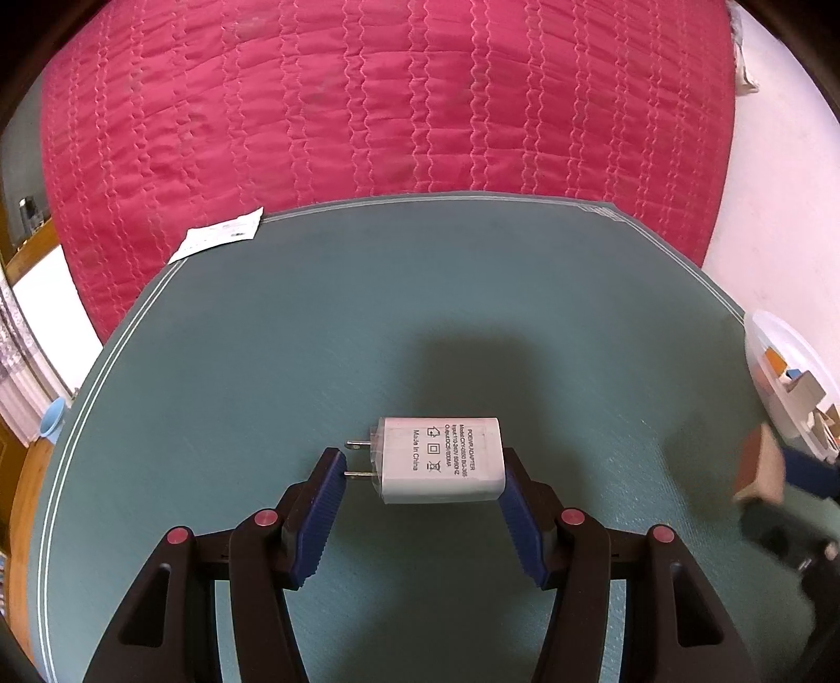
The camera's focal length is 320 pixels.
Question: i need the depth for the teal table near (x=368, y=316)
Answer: Close to 240 mm.

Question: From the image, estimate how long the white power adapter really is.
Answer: Approximately 47 mm.

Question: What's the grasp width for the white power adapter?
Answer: Probably around 31 mm.

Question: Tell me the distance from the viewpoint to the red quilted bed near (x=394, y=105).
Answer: Roughly 387 mm from the viewpoint.

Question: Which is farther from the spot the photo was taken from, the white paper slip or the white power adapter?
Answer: The white paper slip lies farther out.

